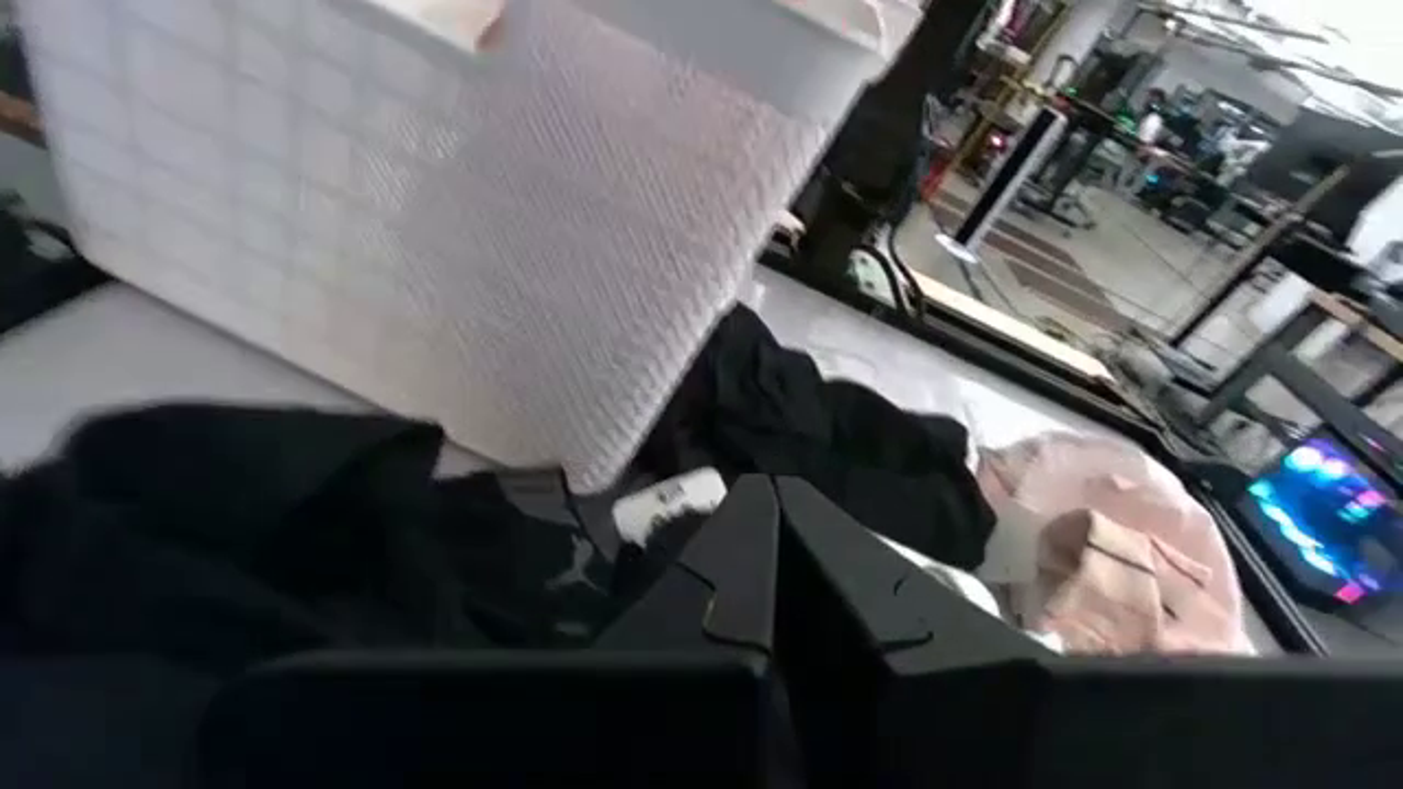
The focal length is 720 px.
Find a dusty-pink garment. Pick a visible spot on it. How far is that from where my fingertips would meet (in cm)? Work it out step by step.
Where the fingertips would meet: at (766, 517), depth ≈ 10.9 cm
Dusty-pink garment: at (1136, 592), depth ≈ 35.8 cm
Forward = object depth - fingertip depth = 35.8 - 10.9 = 24.9 cm
Right of the fingertips ≈ 21.2 cm
Down from the fingertips ≈ 8.1 cm
Straight-line distance = sqrt(forward^2 + right^2 + down^2) = sqrt(24.9^2 + 21.2^2 + 8.1^2) = 33.7 cm
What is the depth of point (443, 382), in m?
0.293
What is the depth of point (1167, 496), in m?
0.375
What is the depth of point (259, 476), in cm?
16.3
